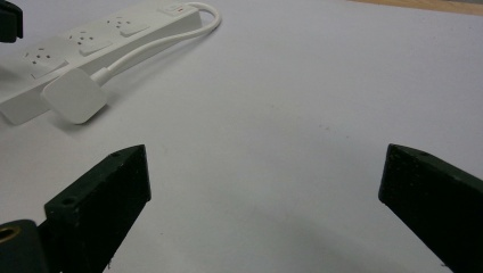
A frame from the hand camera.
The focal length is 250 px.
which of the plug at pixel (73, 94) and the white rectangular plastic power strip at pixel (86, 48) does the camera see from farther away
Of the pair the plug at pixel (73, 94) and the white rectangular plastic power strip at pixel (86, 48), the one farther out is the white rectangular plastic power strip.
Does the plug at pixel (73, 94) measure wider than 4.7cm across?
no
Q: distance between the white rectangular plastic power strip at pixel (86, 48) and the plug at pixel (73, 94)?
The estimated distance from the plug at pixel (73, 94) to the white rectangular plastic power strip at pixel (86, 48) is 74mm.
